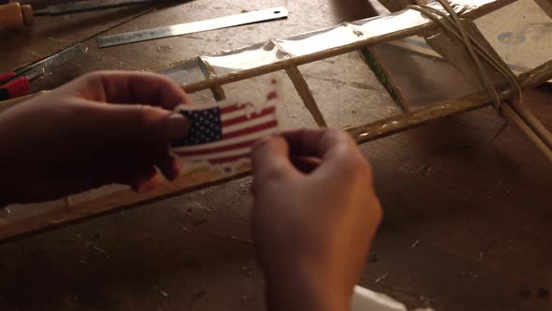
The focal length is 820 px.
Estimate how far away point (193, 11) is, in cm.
81.5
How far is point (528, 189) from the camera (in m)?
0.587
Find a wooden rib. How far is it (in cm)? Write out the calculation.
Location: (306, 95)
Edge pixels: (290, 66), (324, 126)
Size in pixels = √((324 - 290)² + (126 - 66)²) = 69 px
True size ≈ 4.9 cm
Distance from the camera = focal length × true size / size in pixels = 820 × 4.9 / 69 = 58.2 cm
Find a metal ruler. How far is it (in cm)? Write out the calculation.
Location: (193, 27)
Edge pixels: (97, 42), (286, 10)
Size in pixels = √((286 - 97)² + (42 - 10)²) = 192 px
True size ≈ 18.5 cm
Distance from the camera = focal length × true size / size in pixels = 820 × 18.5 / 192 = 79.0 cm
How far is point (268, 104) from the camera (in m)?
0.436
